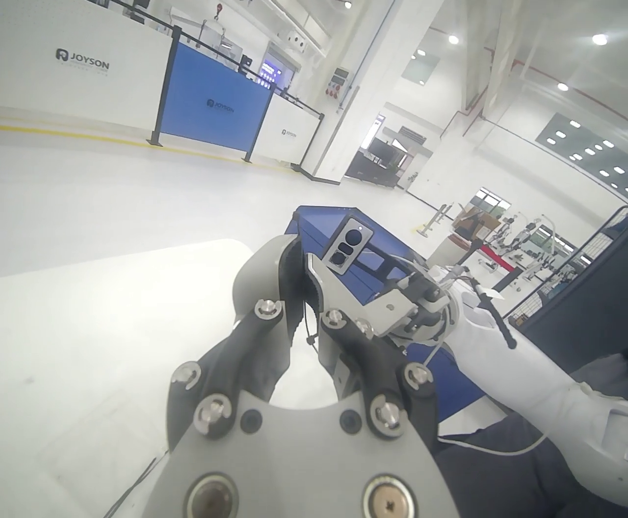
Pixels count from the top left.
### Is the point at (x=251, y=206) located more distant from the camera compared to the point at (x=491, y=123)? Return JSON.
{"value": false}

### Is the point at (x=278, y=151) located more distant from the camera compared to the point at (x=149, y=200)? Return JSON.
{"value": true}

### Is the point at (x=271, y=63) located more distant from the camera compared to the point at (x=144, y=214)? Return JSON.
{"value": true}

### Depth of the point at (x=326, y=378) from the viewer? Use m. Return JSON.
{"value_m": 0.45}

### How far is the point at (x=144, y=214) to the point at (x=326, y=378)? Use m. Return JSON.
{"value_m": 1.75}

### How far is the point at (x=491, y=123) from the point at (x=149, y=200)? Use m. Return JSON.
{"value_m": 7.38}

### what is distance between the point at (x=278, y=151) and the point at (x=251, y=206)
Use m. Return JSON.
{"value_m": 2.05}

